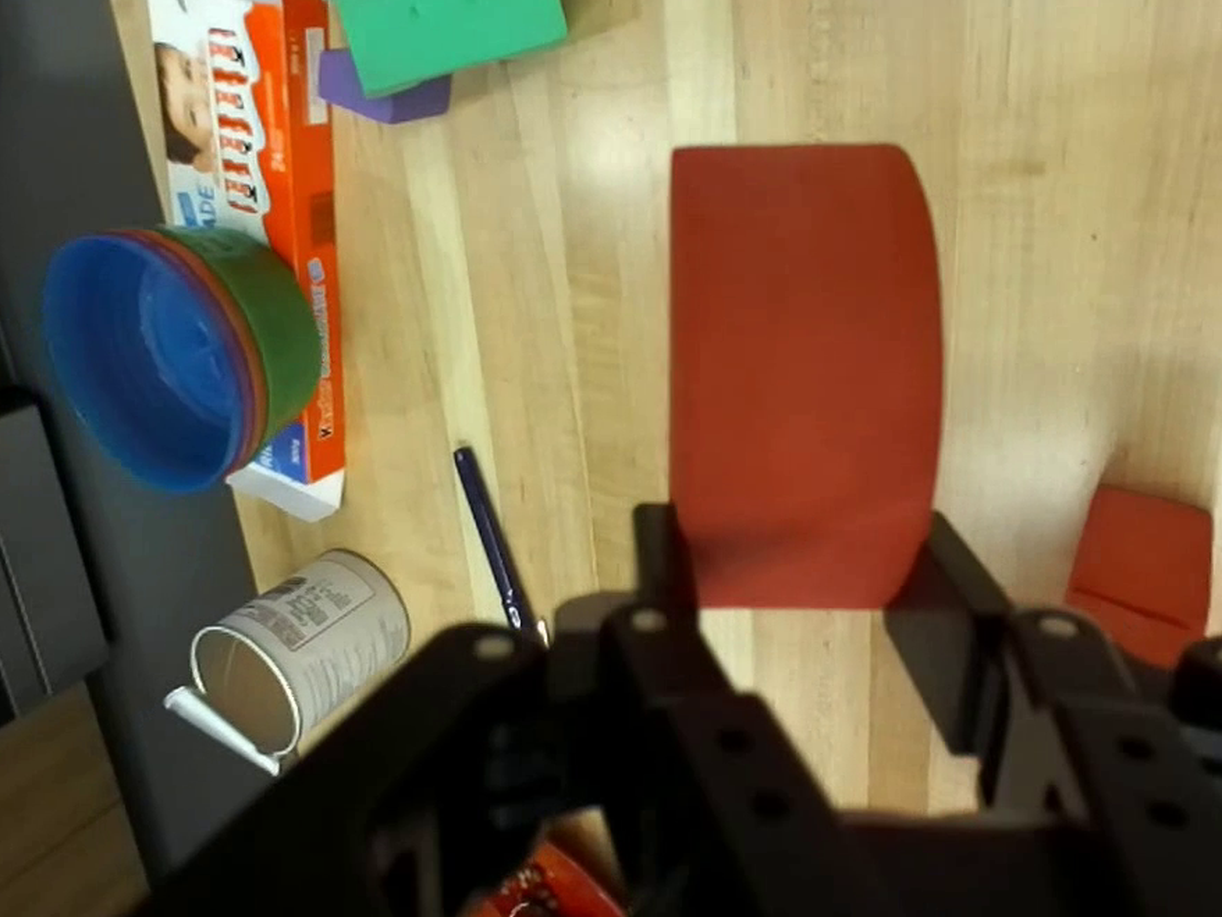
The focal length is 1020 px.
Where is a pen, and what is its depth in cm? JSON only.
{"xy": [490, 532], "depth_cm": 49.9}
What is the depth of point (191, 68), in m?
0.449
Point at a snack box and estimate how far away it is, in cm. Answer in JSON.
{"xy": [277, 201], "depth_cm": 45.7}
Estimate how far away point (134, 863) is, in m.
3.099
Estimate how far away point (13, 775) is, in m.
2.661
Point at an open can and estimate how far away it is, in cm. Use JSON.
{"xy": [320, 646], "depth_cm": 52.0}
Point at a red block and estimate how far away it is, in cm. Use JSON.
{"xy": [806, 366], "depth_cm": 14.5}
